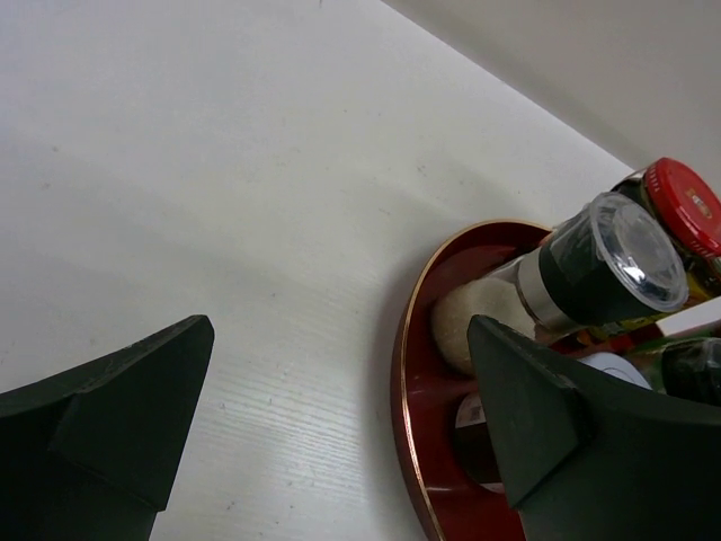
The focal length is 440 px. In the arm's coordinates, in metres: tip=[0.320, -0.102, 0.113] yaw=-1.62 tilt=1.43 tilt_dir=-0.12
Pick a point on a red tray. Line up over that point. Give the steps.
Red tray: at (400, 361)
Where the gripper would land: (250, 396)
Error right in the picture ≈ 0.074 m
Error up in the picture ≈ 0.023 m
Picture right, in the arm's axes = (cos(yaw), sin(yaw)) = (cos(-1.62), sin(-1.62)) = (-0.049, -0.999)
Picture up, in the arm's axes = (-sin(yaw), cos(yaw)) = (0.999, -0.049)
Move = error right × picture right + error up × picture up = 0.074 × (-0.049, -0.999) + 0.023 × (0.999, -0.049) = (0.019, -0.075) m
Goal = tip + move = (0.320, -0.102) + (0.019, -0.075) = (0.339, -0.177) m
Distance to move = √(0.019² + (-0.075)²) = 0.077 m
Lined up already (within 0.02 m)? 0.077 ≥ 0.02, so no
